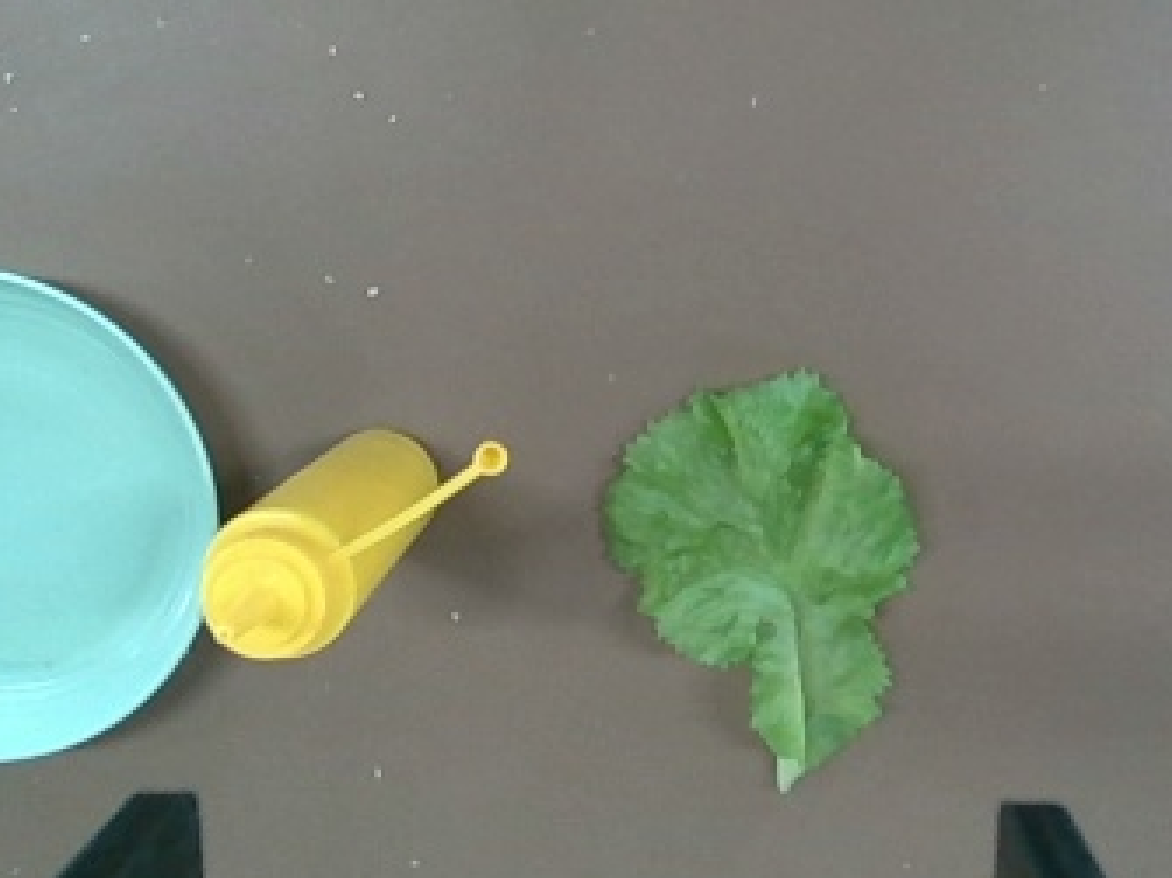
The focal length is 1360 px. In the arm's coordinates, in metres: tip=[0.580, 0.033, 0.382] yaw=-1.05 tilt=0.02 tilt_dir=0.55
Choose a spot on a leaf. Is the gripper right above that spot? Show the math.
Leaf: at (767, 536)
Going straight down, the gripper lands at: (667, 403)
Error right in the picture: about 0.039 m
Error up in the picture: about -0.052 m
Picture right, in the arm's axes = (cos(yaw), sin(yaw)) = (cos(-1.05), sin(-1.05)) = (0.498, -0.867)
Picture up, in the arm's axes = (-sin(yaw), cos(yaw)) = (0.867, 0.498)
Move = error right * picture right + error up * picture up = 0.039 * (0.498, -0.867) + (-0.052) * (0.867, 0.498) = (-0.026, -0.060) m
Goal = tip + move = (0.580, 0.033) + (-0.026, -0.060) = (0.554, -0.027) m
Length of the move = sqrt((-0.026)^2 + (-0.060)^2) = 0.065 m
Lined up (within 0.02 m)? 0.065 >= 0.02, so no
